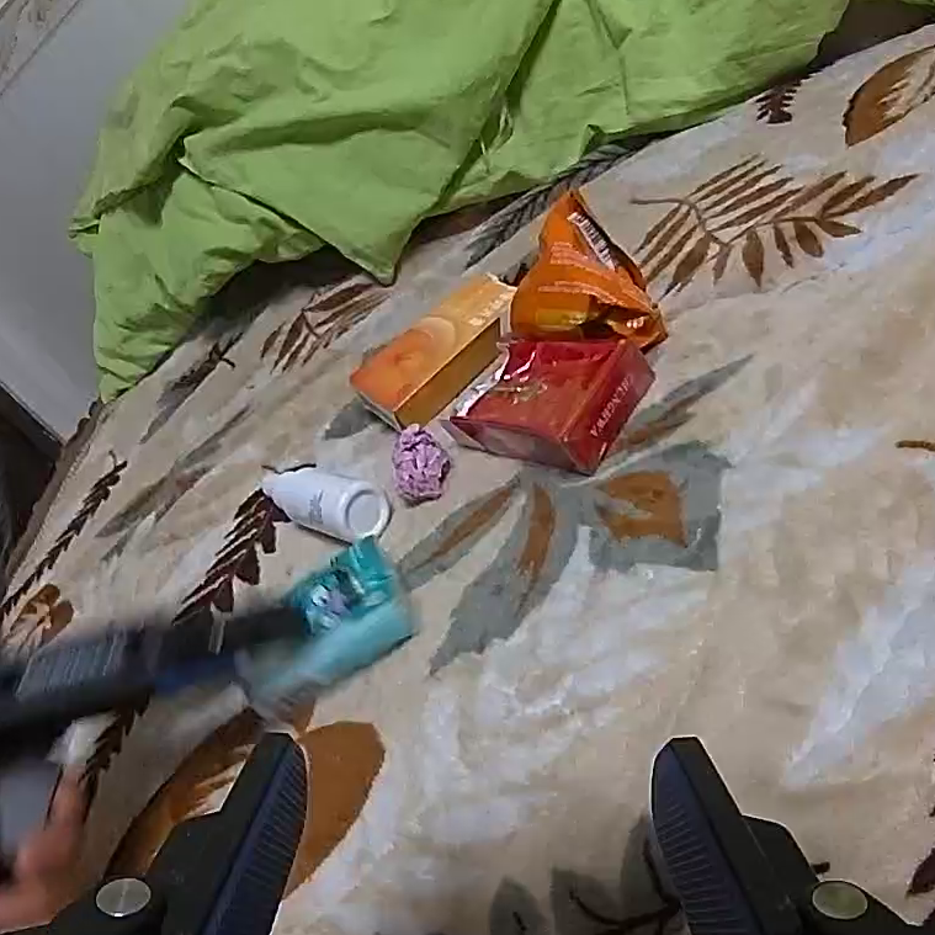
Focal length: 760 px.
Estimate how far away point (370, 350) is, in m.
0.480
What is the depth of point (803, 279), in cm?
29.6
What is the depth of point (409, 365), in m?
0.391
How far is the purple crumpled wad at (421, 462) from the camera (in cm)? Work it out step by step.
True span ~ 3.5 cm
Endpoints: (419, 426), (424, 502)
Span in the image = sqrt((424 - 419)**2 + (502 - 426)**2) = 76 px
Distance = focal length * true span / span in the image = 760 * 3.5 / 76 = 35.0 cm
